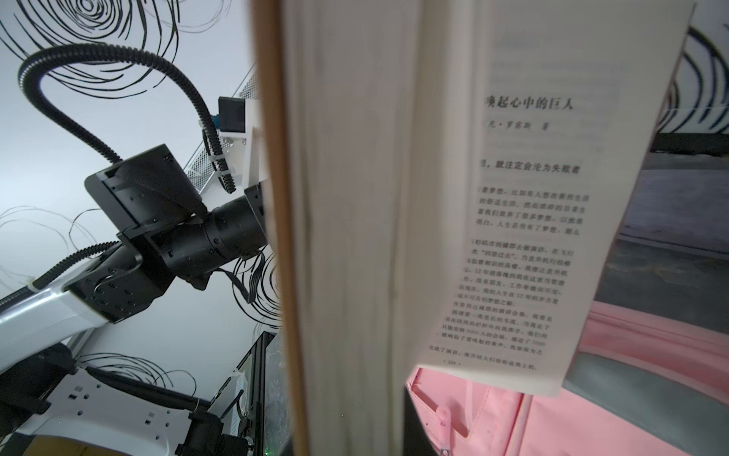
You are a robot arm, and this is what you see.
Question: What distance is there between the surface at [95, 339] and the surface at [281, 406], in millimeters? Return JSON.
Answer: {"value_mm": 918}

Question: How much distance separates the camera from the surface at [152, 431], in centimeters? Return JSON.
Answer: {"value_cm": 40.7}

